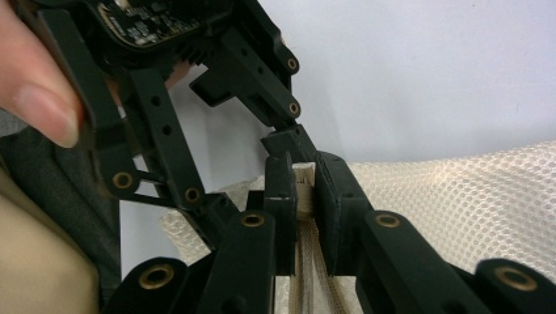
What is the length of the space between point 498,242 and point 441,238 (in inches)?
0.99

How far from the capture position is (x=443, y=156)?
0.580 feet

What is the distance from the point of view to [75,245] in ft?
0.785

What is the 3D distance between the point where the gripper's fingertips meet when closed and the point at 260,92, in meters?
0.047

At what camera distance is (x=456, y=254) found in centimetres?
14.6

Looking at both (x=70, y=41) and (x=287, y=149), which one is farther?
(x=287, y=149)

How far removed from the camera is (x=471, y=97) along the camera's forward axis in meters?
0.189

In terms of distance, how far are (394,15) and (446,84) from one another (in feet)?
0.214

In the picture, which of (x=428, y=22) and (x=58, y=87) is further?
(x=428, y=22)

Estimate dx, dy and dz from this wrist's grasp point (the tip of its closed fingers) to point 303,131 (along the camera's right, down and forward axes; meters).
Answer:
(0.005, -0.020, 0.035)

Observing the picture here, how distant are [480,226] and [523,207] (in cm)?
2.1

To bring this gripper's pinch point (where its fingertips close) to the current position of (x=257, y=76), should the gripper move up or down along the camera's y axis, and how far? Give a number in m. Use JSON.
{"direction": "up", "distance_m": 0.043}

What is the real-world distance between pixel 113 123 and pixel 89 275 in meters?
0.206

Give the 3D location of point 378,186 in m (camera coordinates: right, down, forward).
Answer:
(0.056, 0.017, 0.160)

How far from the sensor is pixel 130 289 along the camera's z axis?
52 mm

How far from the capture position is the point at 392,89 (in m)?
0.191

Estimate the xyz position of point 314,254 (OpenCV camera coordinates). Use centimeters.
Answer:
(1.2, 3.3, 9.7)

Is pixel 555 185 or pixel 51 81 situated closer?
pixel 51 81

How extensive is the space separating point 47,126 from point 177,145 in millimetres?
38

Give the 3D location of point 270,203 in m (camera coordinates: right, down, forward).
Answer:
(-0.002, 0.012, 0.074)

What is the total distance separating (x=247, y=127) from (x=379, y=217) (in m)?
0.126

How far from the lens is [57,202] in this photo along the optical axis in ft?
0.790

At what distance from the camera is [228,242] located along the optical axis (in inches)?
2.37

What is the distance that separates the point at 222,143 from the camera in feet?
0.588

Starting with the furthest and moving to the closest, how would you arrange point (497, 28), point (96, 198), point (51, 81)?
point (96, 198) → point (497, 28) → point (51, 81)

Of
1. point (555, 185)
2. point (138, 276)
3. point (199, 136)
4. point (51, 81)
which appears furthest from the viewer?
point (199, 136)

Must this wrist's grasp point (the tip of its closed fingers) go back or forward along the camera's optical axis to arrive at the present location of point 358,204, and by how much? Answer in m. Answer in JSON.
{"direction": "back", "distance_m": 0.040}
